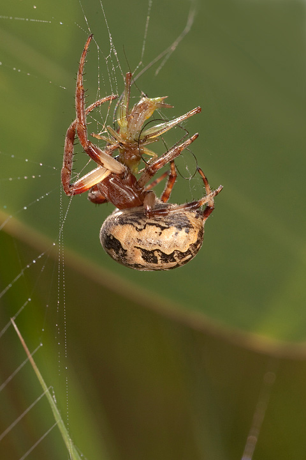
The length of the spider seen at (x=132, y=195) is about 1.9 cm.
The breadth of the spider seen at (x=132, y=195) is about 1.1 cm.
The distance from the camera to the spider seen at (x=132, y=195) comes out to 5.2 cm.
